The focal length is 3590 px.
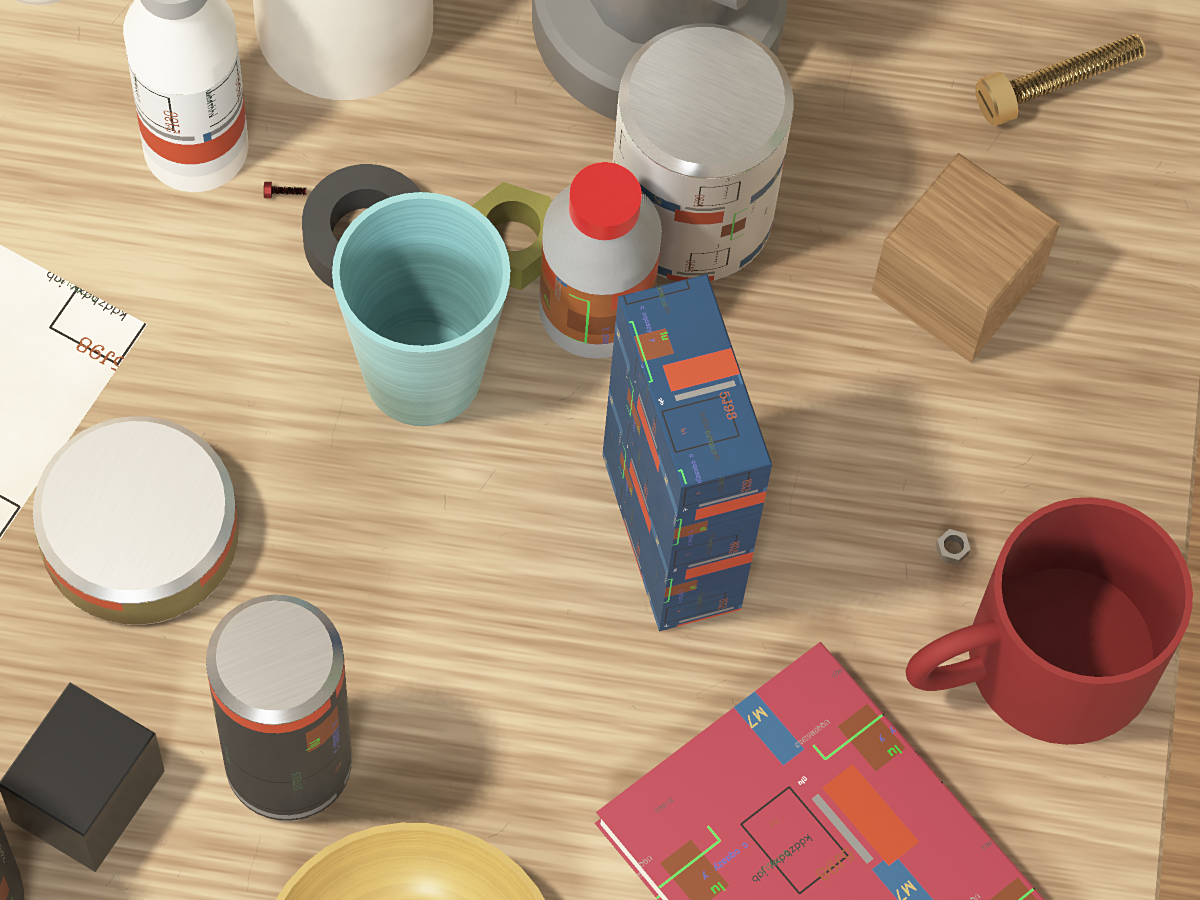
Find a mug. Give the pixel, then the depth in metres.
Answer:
[1074, 616], 1.540 metres

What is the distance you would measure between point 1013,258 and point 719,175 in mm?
141

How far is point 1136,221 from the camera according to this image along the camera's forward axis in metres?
1.620

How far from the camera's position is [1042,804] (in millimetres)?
1511

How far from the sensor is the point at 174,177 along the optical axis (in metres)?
1.598

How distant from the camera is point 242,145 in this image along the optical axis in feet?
5.248

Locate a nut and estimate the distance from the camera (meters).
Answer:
(953, 537), 1.552 meters

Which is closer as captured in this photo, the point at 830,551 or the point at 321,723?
the point at 321,723

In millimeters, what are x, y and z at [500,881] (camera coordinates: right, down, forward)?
(-41, 176, 1466)

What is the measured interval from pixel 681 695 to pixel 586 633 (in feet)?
0.160

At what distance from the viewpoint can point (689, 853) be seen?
1479 mm

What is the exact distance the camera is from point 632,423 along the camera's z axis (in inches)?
57.54

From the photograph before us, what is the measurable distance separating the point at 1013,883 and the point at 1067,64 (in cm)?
38.7

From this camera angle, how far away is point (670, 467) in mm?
1398

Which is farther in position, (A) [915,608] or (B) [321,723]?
(A) [915,608]

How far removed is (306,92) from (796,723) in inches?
14.67

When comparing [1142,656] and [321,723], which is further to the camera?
[1142,656]

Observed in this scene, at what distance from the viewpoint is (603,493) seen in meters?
1.558

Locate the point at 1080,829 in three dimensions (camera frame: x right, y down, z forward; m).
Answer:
(0.202, 0.159, 1.507)
